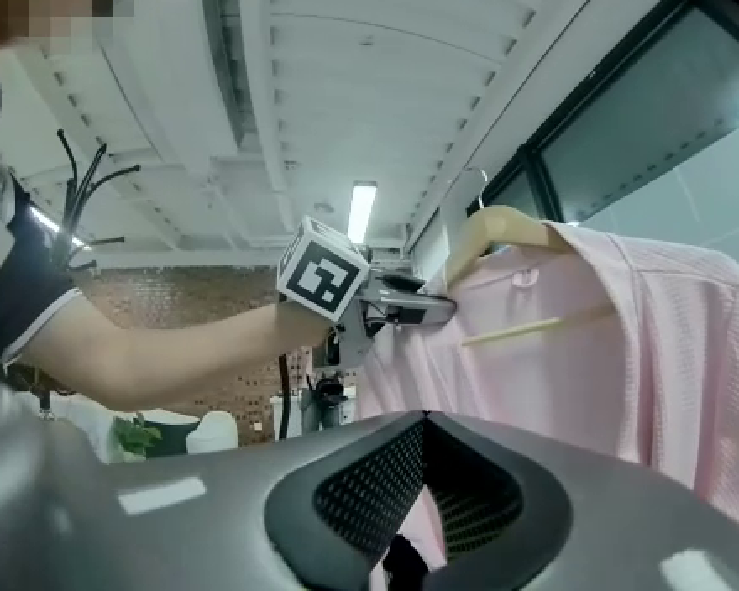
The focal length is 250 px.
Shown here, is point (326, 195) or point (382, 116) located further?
point (326, 195)

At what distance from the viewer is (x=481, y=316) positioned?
0.26 meters

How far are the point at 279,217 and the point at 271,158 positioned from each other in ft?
4.02

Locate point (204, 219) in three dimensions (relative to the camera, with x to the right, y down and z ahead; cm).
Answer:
(-216.6, -95.3, 305.5)

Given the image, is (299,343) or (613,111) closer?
(299,343)

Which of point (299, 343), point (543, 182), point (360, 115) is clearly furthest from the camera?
point (360, 115)

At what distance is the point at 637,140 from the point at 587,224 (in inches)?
22.74

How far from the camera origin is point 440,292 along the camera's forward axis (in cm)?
30.0

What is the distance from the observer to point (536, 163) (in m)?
1.52

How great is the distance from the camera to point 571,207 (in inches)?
49.78

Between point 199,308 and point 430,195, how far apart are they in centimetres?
325.7

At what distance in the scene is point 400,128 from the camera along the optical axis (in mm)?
1846

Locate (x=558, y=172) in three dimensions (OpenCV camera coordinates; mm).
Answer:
(1294, -901, 1352)

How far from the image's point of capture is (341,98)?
62.76 inches

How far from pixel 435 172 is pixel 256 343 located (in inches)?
100.68

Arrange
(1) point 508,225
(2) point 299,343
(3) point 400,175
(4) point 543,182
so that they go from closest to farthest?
1. (1) point 508,225
2. (2) point 299,343
3. (4) point 543,182
4. (3) point 400,175

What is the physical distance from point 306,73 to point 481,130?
4.292 ft

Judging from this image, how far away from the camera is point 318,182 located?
2529 mm

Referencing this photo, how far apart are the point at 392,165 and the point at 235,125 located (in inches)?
54.39

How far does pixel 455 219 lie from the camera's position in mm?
2448

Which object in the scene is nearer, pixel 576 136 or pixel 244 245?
pixel 576 136

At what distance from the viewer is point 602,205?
1.02m

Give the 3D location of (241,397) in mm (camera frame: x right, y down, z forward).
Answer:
(-1649, 1248, 3025)
